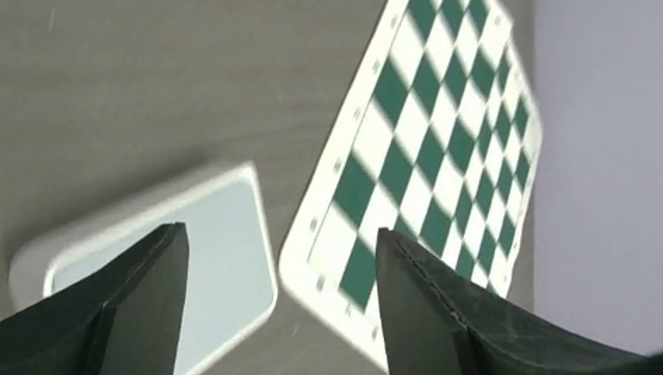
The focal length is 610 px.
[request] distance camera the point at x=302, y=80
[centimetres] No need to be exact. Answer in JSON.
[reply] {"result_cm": 32}
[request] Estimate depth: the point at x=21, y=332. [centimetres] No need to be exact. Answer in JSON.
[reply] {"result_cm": 8}
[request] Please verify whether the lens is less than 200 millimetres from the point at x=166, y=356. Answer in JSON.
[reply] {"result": true}
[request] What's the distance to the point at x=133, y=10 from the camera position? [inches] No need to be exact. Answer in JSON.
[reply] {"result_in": 9}
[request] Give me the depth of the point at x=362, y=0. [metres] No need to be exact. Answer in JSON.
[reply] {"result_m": 0.36}
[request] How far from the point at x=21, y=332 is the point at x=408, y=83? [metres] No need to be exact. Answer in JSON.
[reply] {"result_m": 0.36}
